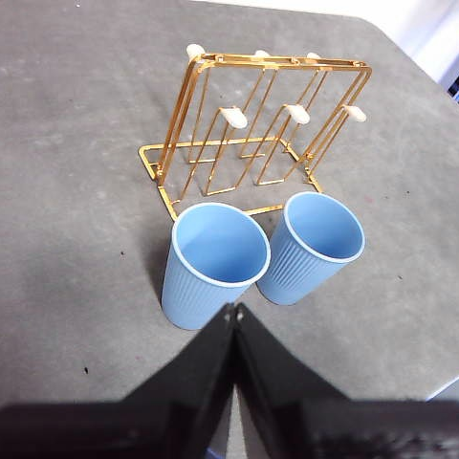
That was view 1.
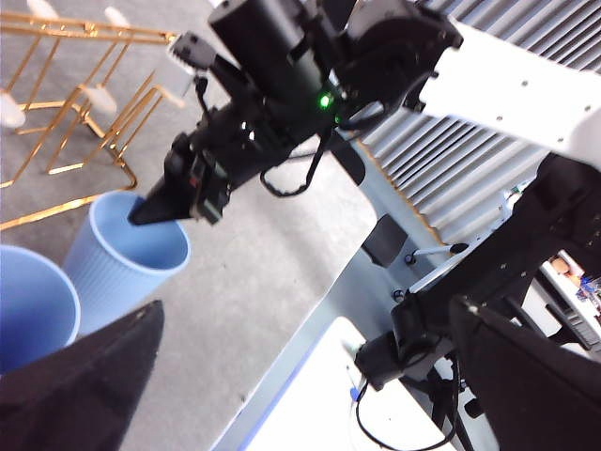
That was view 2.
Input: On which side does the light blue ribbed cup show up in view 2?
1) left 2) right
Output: 1) left
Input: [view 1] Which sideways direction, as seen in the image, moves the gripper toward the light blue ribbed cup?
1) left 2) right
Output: 2) right
